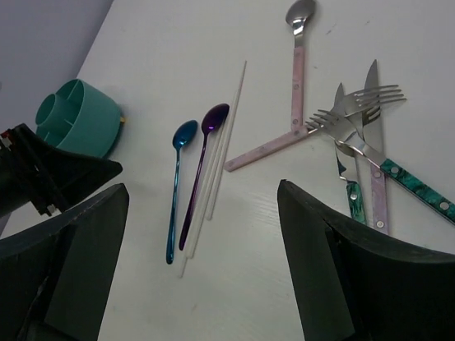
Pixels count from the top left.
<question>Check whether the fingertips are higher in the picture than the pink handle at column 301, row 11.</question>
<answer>no</answer>
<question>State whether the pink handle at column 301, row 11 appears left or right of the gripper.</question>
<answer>right</answer>
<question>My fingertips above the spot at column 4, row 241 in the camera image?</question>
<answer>yes</answer>
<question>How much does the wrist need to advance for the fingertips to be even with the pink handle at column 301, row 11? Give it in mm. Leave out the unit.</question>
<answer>330</answer>
